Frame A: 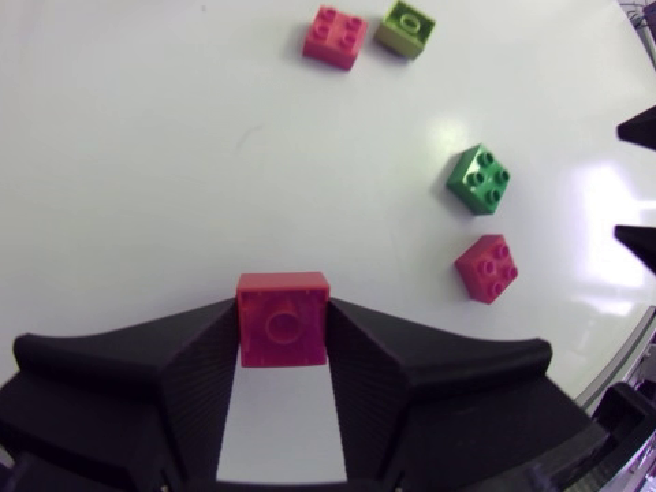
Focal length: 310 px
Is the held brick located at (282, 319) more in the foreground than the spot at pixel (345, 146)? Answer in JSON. {"estimate": true}
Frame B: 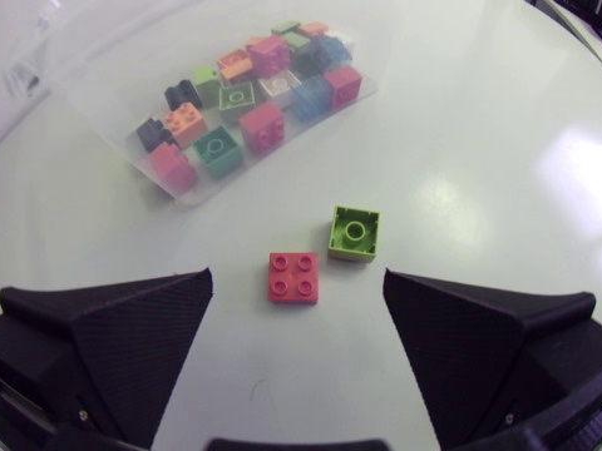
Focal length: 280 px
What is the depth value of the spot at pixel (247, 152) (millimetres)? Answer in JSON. {"estimate_mm": 212}
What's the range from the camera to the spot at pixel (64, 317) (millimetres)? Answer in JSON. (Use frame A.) {"estimate_mm": 139}
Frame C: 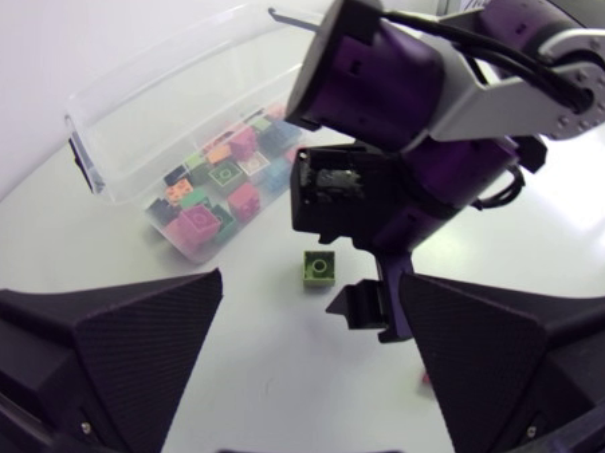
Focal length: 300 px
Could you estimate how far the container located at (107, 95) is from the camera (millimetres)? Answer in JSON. {"estimate_mm": 256}
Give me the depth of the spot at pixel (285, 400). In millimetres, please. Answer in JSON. {"estimate_mm": 250}
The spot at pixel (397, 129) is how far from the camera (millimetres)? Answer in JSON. {"estimate_mm": 120}
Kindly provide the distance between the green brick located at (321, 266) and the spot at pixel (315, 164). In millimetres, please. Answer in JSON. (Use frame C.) {"estimate_mm": 161}
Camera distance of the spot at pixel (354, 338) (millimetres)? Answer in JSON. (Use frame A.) {"estimate_mm": 75}
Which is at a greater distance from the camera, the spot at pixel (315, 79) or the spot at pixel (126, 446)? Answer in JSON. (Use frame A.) {"estimate": "spot at pixel (315, 79)"}
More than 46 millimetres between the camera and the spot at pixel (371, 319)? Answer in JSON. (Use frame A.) {"estimate": true}
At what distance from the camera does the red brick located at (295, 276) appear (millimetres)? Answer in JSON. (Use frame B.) {"estimate_mm": 180}
